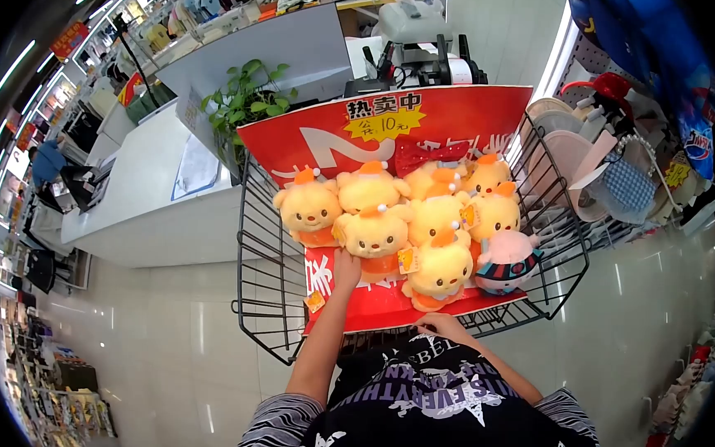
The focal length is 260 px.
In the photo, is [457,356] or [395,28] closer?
[457,356]

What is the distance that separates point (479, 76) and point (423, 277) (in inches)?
18.07

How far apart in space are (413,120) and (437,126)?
21.4 centimetres

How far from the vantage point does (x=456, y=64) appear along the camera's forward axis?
445 mm

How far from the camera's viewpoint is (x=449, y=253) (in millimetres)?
472

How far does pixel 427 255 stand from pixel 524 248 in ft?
0.718

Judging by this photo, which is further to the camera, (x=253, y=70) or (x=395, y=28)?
(x=395, y=28)

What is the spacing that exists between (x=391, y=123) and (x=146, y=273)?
2200 millimetres

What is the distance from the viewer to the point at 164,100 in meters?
1.697

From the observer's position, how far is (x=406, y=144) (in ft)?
1.657

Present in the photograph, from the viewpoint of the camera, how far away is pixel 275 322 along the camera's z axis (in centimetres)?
156.1

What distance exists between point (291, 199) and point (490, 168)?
0.478 metres

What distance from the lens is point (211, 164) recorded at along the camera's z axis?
0.716m

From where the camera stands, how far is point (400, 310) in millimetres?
626

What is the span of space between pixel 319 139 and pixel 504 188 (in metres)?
0.427

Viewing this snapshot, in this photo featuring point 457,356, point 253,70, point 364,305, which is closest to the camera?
point 457,356

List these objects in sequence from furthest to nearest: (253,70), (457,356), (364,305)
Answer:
(364,305), (253,70), (457,356)

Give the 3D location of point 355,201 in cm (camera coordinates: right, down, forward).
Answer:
(-0.5, -4.7, 54.9)

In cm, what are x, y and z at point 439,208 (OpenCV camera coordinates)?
(17.6, -3.2, 52.8)

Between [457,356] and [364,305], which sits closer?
[457,356]

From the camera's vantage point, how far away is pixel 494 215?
0.513 m

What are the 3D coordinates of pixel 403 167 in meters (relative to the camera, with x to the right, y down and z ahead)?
(0.099, -0.121, 0.530)

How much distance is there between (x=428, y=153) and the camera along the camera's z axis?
52.5cm
